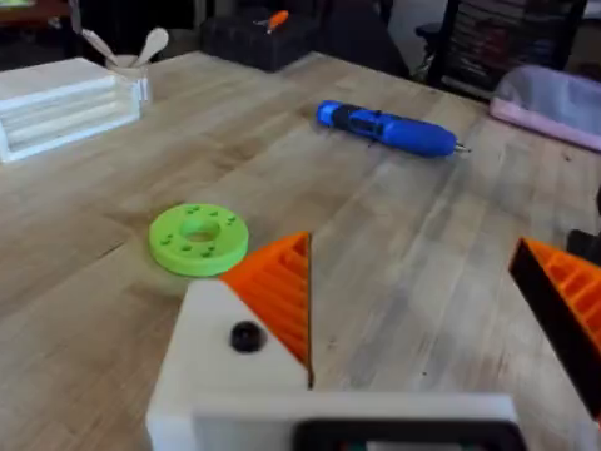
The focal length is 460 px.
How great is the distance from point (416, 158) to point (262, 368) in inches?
24.17

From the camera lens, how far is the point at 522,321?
42.3 centimetres

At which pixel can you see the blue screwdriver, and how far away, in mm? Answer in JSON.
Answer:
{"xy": [390, 128], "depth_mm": 661}

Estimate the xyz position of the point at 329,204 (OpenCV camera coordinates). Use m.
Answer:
(0.035, -0.024, 0.536)

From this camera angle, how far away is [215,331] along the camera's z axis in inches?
4.39

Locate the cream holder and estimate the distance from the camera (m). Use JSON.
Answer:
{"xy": [48, 105], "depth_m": 0.552}

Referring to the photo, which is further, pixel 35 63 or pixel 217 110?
pixel 35 63

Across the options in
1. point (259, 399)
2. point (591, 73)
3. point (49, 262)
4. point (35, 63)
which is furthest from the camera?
point (35, 63)

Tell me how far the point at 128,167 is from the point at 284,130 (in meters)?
0.240

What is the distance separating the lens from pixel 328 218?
1.684 ft

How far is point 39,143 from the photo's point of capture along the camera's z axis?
1.760 feet

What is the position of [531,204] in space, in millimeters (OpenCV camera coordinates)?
(311, -28, 611)

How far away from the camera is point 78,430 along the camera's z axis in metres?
0.284

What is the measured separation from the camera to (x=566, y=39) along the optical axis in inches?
65.91

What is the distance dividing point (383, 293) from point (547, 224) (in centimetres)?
28.6

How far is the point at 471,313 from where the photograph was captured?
0.423m

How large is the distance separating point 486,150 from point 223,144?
0.421 m

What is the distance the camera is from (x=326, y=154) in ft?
2.096

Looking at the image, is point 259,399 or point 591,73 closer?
point 259,399

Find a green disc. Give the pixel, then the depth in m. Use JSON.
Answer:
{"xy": [198, 238], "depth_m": 0.439}
